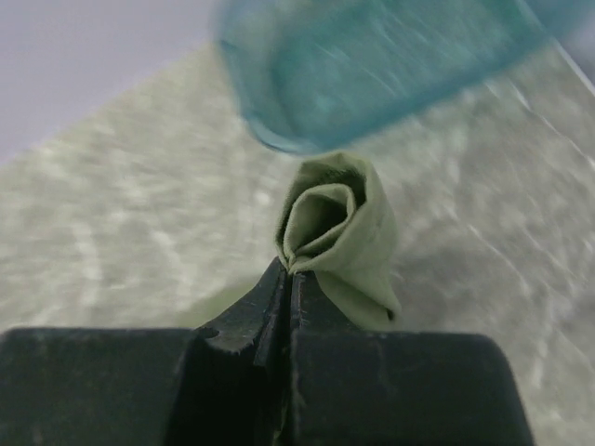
Seen from the camera, the spot at (278,296) lies at a depth of 10.2 cm.
From the viewpoint, the spot at (86,306) is farther than the spot at (519,90) by approximately 9.7 cm.
The camera is separated from the spot at (289,173) by 45.1 cm.
Of the spot at (575,308) and the spot at (168,267), the one with the larger depth is the spot at (168,267).
The distance between the lens and the spot at (450,34) is 43.1 cm.
From the spot at (278,296) to the spot at (575,308) it is 35.6 cm.
The spot at (168,267) lies at a distance from the spot at (289,173) of about 19.7 cm.
A string stretched from the spot at (450,34) to the spot at (86,306) would measure 58.1 cm.
